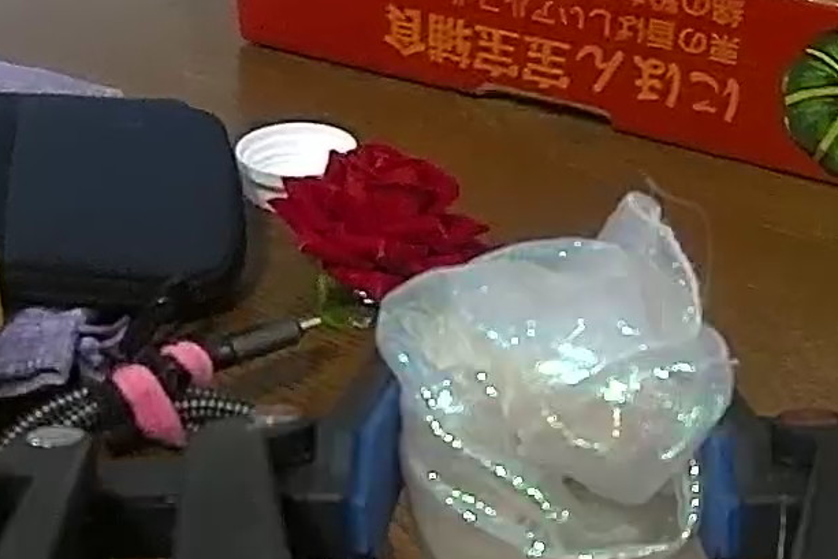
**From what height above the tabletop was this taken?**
around 165 millimeters

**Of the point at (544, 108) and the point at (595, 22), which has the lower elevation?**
the point at (544, 108)

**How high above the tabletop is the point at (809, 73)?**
around 43 millimeters

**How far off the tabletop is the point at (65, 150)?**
around 43 millimeters

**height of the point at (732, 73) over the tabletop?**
around 36 millimeters

